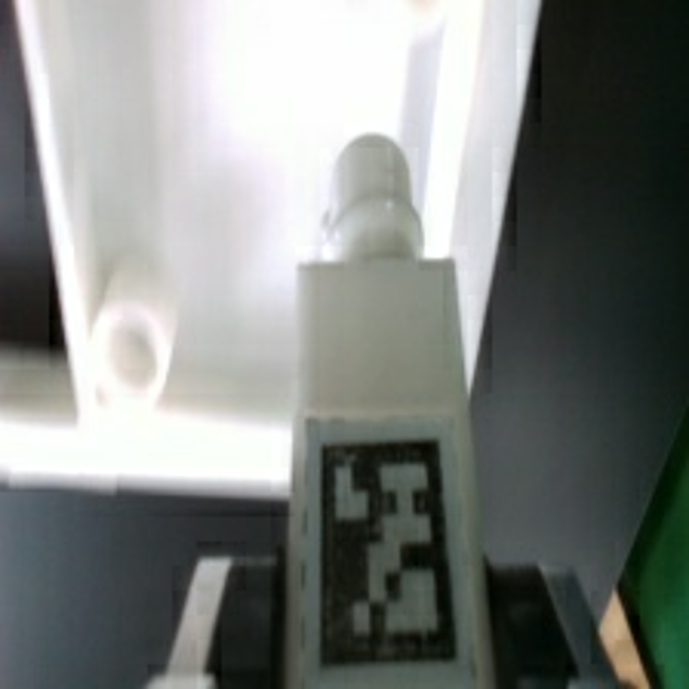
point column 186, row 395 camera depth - 24.1 centimetres
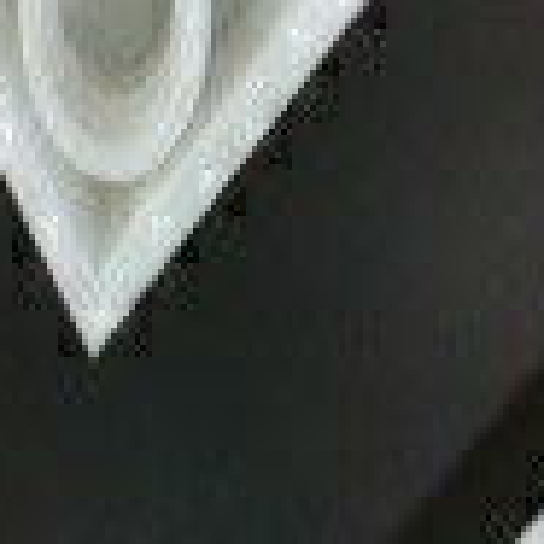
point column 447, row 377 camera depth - 20.5 centimetres
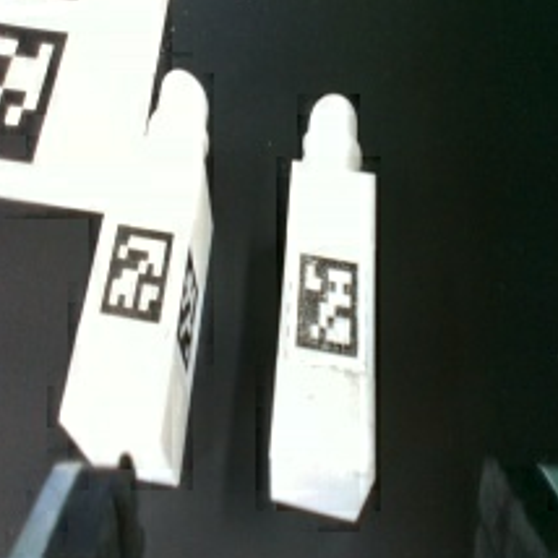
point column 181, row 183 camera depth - 14.9 centimetres
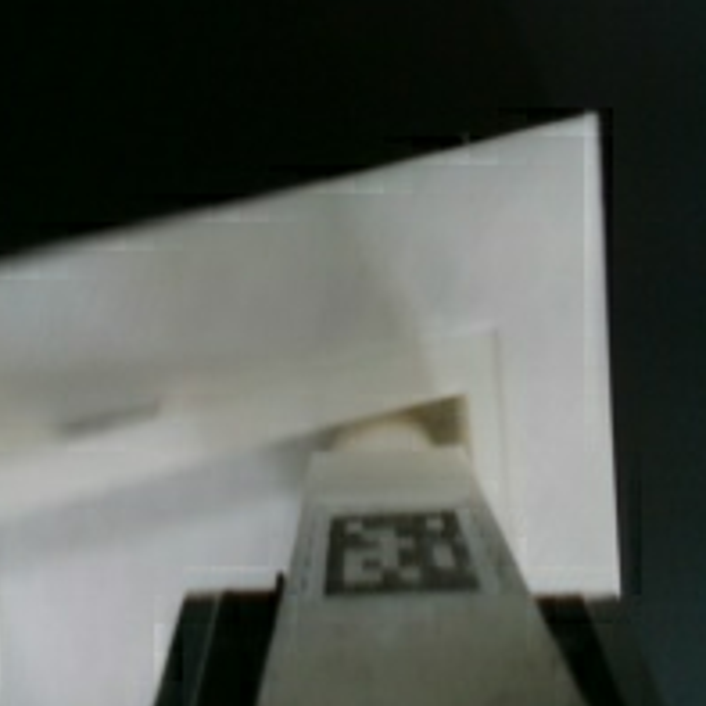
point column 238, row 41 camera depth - 13.6 centimetres
